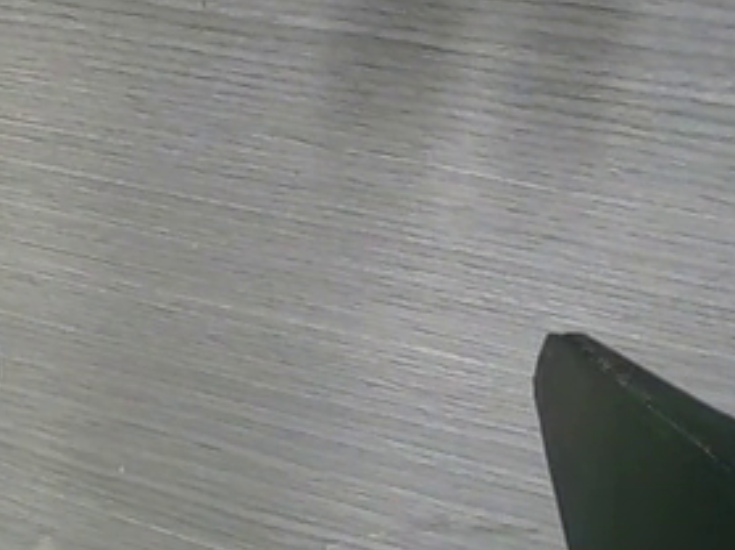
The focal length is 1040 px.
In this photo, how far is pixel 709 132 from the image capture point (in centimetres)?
25.4

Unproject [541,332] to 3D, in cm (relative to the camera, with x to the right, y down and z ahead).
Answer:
(4.6, 1.5, 28.2)

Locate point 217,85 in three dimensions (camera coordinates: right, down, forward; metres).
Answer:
(-0.041, -0.051, 0.275)

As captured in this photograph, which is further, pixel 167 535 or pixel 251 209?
pixel 167 535

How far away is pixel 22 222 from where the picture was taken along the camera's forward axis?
0.303m

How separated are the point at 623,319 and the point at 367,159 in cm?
7.9

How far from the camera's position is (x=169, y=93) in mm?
278

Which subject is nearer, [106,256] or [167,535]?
[106,256]

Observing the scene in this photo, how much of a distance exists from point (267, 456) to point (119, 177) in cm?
9.5

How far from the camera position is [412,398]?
29.7 cm

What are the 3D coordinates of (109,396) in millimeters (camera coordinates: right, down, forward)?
(-81, 38, 320)

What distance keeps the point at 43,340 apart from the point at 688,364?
0.189 metres

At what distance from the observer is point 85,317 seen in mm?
311

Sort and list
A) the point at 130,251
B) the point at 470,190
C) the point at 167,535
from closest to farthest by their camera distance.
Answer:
the point at 470,190 < the point at 130,251 < the point at 167,535

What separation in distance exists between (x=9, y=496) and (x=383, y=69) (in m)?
0.196

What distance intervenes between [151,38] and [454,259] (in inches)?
3.99

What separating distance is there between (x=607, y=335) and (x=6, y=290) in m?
0.179

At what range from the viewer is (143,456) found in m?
0.325

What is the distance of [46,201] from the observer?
29.9 cm

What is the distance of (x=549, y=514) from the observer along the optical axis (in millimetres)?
302

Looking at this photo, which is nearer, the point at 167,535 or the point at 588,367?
the point at 588,367

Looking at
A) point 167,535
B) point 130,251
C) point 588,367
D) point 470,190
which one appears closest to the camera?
point 588,367

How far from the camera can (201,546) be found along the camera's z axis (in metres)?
0.333
